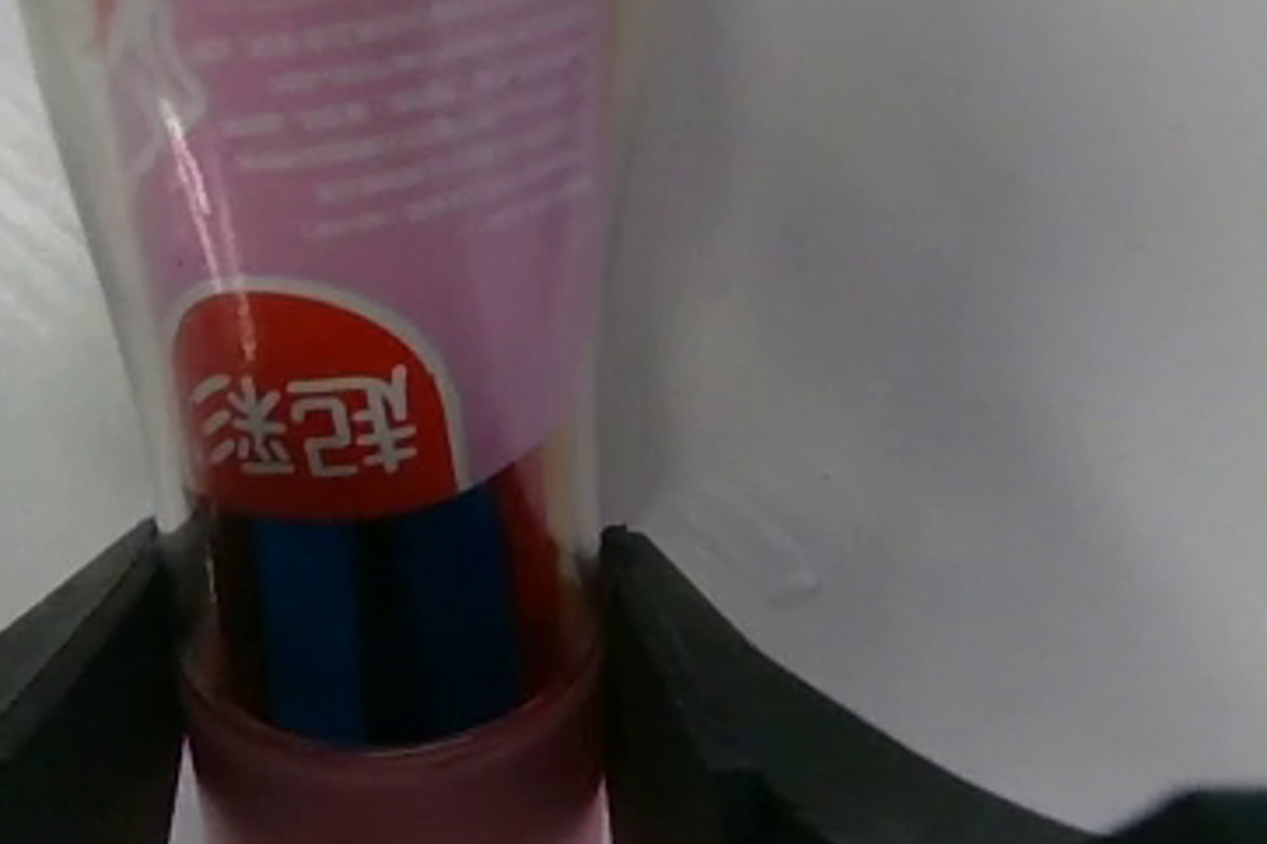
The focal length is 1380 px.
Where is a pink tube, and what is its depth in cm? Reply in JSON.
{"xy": [348, 78], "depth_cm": 9.3}
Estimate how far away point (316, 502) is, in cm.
10.8
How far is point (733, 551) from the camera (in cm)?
15.4
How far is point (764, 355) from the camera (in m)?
0.144
